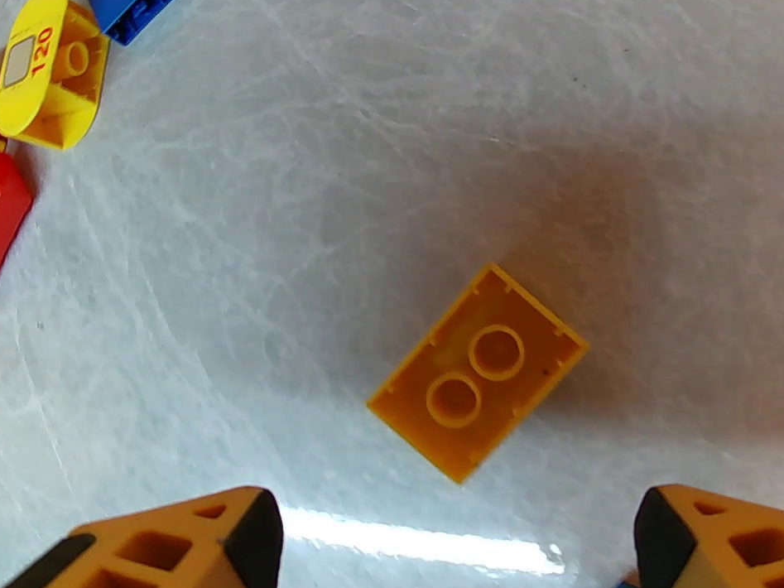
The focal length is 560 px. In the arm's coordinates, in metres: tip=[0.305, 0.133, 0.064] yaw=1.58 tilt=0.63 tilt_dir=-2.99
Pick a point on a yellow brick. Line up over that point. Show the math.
Yellow brick: pixel (479, 373)
Spot straight below the gripper: (470, 450)
Error right in the picture ≈ 0.003 m
Error up in the picture ≈ 0.020 m
Picture right, in the arm's axes = (cos(yaw), sin(yaw)) = (cos(1.58), sin(1.58)) = (-0.009, 1.000)
Picture up, in the arm's axes = (-sin(yaw), cos(yaw)) = (-1.000, -0.009)
Move = error right * picture right + error up * picture up = 0.003 * (-0.009, 1.000) + 0.020 * (-1.000, -0.009) = (-0.020, 0.003) m
New position = tip + move = (0.305, 0.133) + (-0.020, 0.003) = (0.285, 0.136) m
Length of the move = sqrt((-0.020)^2 + 0.003^2) = 0.02022 m
Lined up to begin with (within 0.02 m)? 0.02022 >= 0.02, so no
